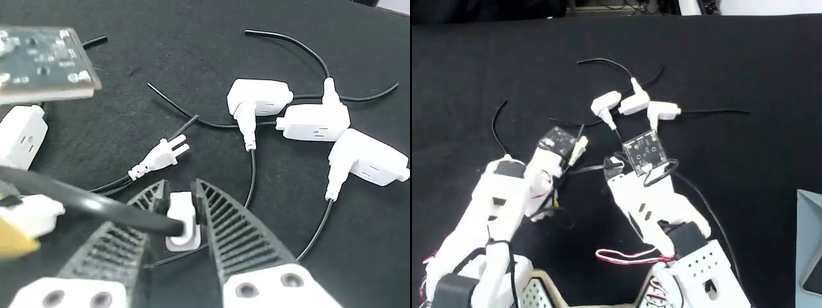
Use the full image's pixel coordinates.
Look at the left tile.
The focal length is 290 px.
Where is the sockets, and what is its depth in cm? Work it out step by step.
Pixel: (313, 122)
Endpoints: (304, 103), (331, 141)
Span in the image = √((331 − 304)² + (141 − 103)²) = 47 px
Physical span ≈ 3.9 cm
Distance from the camera = focal length × physical span / span in the image = 290 × 3.9 / 47 = 24.1 cm
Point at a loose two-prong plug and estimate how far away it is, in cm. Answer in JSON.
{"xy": [160, 157], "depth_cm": 22.4}
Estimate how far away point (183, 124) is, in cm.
26.0
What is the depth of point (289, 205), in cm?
22.2
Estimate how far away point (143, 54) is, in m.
0.31
